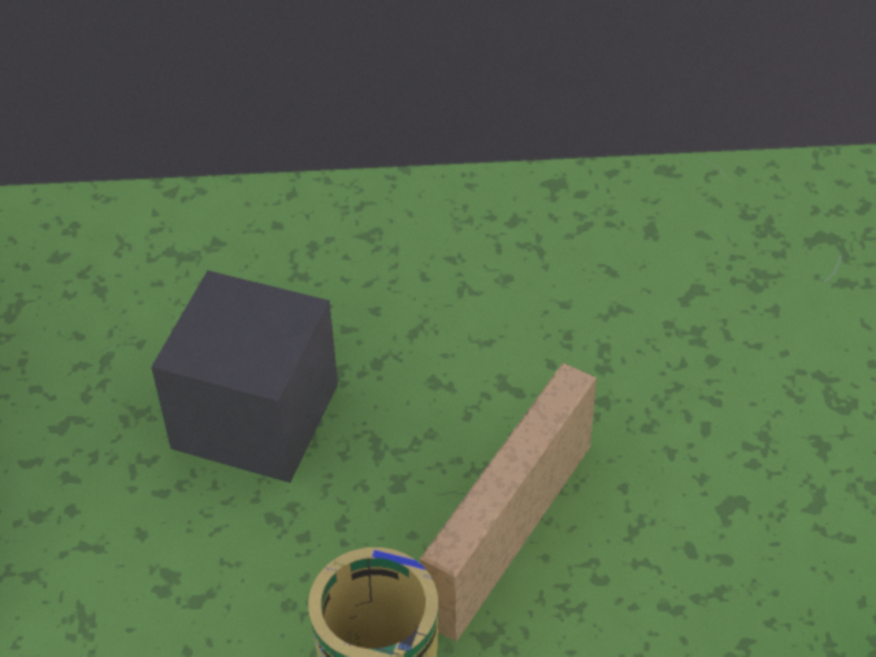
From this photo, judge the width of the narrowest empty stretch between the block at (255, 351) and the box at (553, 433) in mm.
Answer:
~60 mm
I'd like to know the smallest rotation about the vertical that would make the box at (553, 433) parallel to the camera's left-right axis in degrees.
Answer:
~59°
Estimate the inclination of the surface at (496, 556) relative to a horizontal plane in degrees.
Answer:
~90°
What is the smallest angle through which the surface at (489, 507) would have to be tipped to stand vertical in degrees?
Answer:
~89°
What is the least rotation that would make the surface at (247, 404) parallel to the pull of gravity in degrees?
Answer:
~0°
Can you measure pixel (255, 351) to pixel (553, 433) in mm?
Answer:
~90 mm
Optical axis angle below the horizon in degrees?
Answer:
~49°
